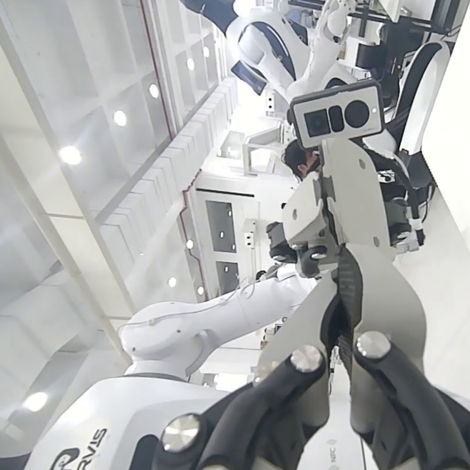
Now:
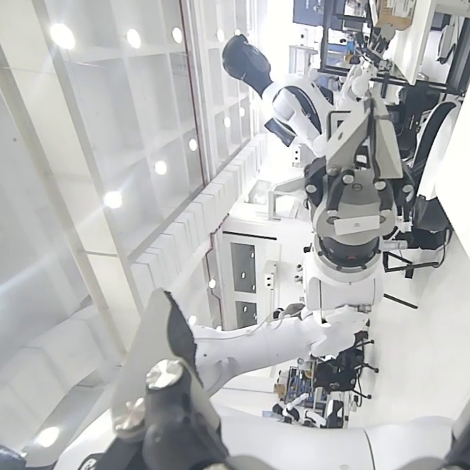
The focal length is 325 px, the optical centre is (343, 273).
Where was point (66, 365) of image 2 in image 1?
[44, 331]
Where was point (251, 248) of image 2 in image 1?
[227, 206]
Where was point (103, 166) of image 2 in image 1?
[54, 116]
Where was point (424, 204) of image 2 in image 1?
[407, 159]
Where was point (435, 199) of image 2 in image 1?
[418, 154]
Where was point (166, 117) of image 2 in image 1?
[119, 58]
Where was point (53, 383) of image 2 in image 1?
[33, 349]
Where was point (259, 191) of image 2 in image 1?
[232, 143]
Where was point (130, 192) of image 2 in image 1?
[88, 146]
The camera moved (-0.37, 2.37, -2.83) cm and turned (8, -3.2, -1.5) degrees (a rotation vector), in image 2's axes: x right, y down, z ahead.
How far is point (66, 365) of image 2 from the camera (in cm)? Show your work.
Same point in image 1: (44, 331)
Lens distortion: too large to triangulate
Depth: about 370.3 cm
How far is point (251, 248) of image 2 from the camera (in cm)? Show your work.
Same point in image 1: (227, 206)
Lens distortion: small
With the camera's turn undone = (227, 206) rotated by (-8, 3.2, 1.5) degrees = (250, 250)
Parallax in y = 250 - 248 = 2 px, too small to triangulate
Depth: about 604.2 cm
